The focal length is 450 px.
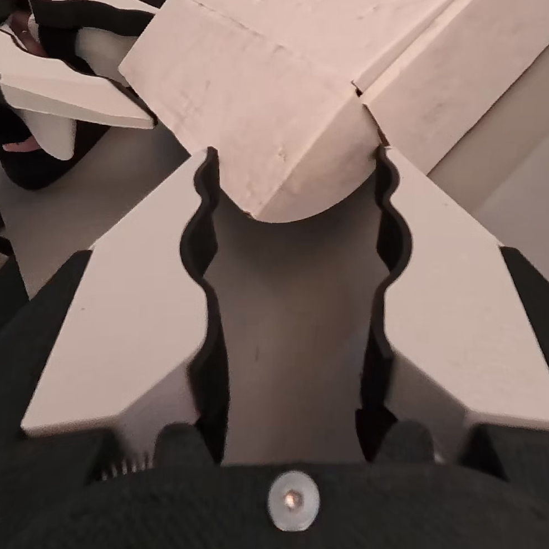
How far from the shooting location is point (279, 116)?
0.140m

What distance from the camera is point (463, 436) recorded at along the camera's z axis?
6.8 centimetres

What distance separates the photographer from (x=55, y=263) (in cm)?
28.1

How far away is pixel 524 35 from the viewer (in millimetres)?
143

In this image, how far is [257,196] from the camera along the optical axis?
14.2 cm

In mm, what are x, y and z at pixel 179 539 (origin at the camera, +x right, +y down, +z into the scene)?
(-10, 27, 54)

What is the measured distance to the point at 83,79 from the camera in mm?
193

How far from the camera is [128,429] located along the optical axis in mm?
71

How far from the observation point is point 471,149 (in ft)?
0.538

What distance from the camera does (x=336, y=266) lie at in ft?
0.587

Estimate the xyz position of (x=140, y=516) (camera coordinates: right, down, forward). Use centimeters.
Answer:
(-1.4, 2.5, 5.6)
